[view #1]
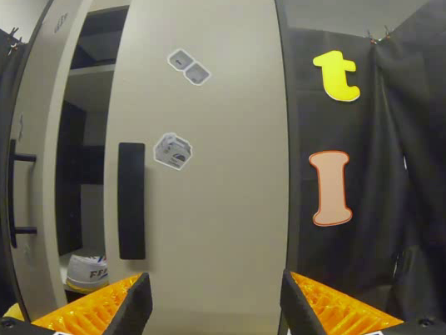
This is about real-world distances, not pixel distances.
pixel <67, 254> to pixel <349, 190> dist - 102 cm.
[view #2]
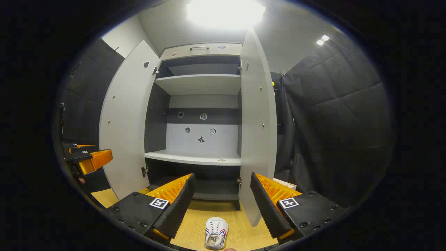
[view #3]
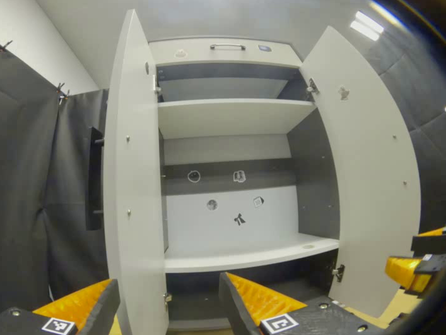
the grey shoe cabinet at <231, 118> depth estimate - 69 cm.
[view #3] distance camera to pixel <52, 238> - 82 cm.
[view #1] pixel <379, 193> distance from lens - 96 cm.
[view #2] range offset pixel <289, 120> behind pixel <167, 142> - 34 cm.
